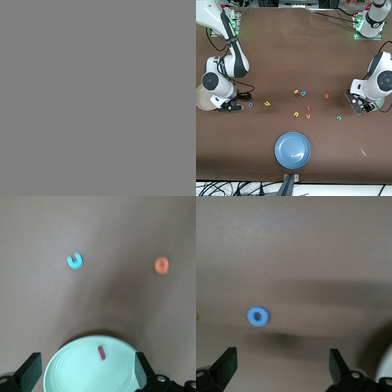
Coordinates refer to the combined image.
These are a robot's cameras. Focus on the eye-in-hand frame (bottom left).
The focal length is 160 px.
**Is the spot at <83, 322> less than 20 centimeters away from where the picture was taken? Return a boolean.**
False

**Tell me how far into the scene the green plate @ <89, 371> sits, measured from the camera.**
31.3 centimeters.

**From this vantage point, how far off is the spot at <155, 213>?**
Roughly 27.2 centimeters from the viewpoint.

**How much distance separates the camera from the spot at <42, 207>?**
It's roughly 25.9 centimeters from the lens.

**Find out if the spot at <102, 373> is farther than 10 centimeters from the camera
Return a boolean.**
True

